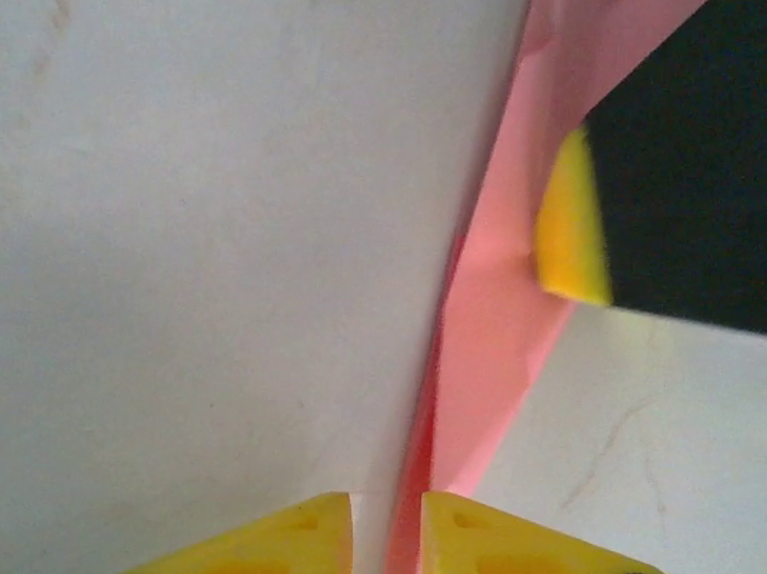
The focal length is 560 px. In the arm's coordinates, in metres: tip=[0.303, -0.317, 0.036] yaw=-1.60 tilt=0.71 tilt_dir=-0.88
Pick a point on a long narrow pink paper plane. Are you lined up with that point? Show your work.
Long narrow pink paper plane: at (596, 23)
Going straight down, the gripper lands at: (330, 488)
Error right in the image ≈ 0.077 m
Error up in the image ≈ 0.109 m
Image right, in the arm's axes = (cos(yaw), sin(yaw)) = (cos(-1.60), sin(-1.60)) = (-0.029, -1.000)
Image up, in the arm's axes = (-sin(yaw), cos(yaw)) = (1.000, -0.029)
Move = error right · image right + error up · image up = 0.077 · (-0.029, -1.000) + 0.109 · (1.000, -0.029) = (0.107, -0.080) m
Goal = tip + move = (0.303, -0.317) + (0.107, -0.080) = (0.410, -0.397) m
Distance to move = √(0.107² + (-0.080)²) = 0.134 m
Lined up (within 0.02 m)? 0.134 ≥ 0.02, so no
